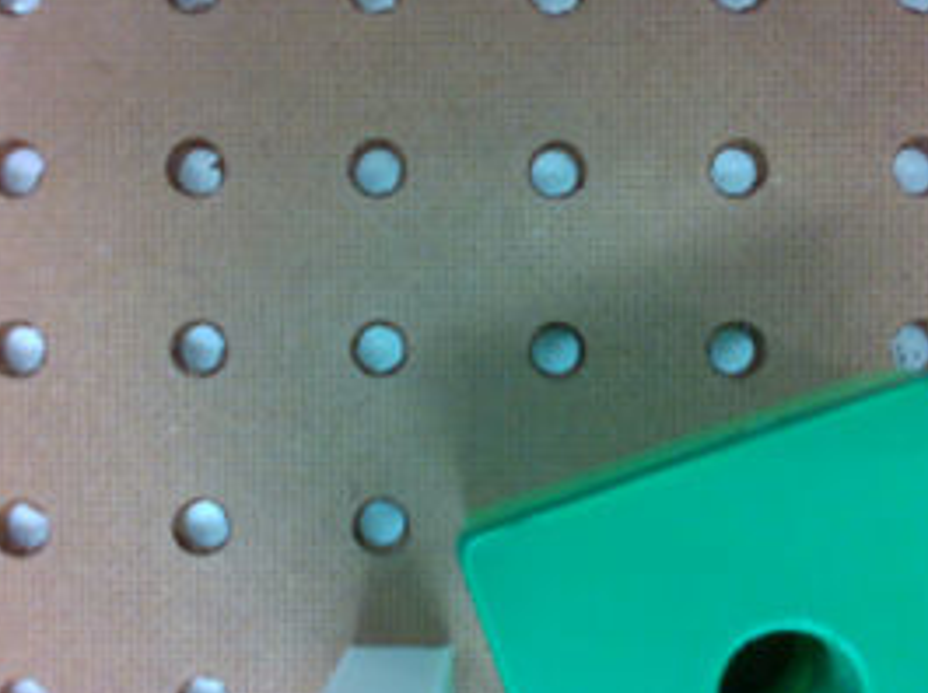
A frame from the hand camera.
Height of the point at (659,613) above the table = 3.1 cm
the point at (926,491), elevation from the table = 3.1 cm
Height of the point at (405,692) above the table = 1.8 cm
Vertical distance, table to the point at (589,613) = 3.1 cm
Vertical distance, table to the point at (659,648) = 3.1 cm
